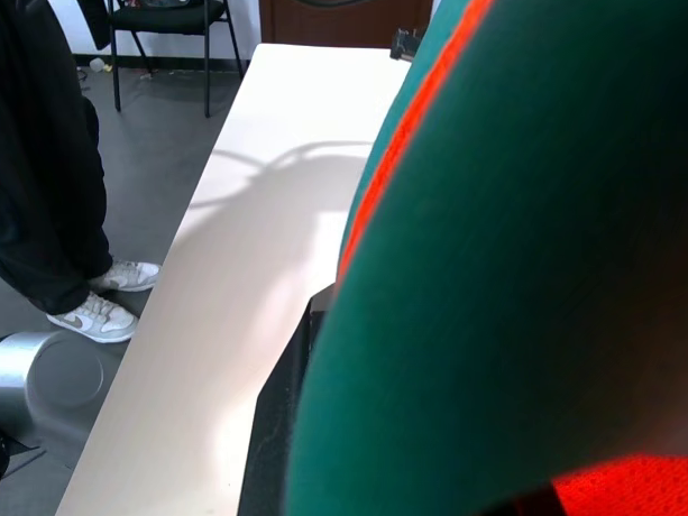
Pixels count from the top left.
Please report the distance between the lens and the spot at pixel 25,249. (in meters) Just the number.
0.852

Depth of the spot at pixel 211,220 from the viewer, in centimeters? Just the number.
38.0

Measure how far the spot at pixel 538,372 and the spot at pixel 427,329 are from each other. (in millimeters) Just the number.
17

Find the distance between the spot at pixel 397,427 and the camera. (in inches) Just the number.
2.5

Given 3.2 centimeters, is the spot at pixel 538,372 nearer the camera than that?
No

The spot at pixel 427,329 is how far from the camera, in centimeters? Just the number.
6.2

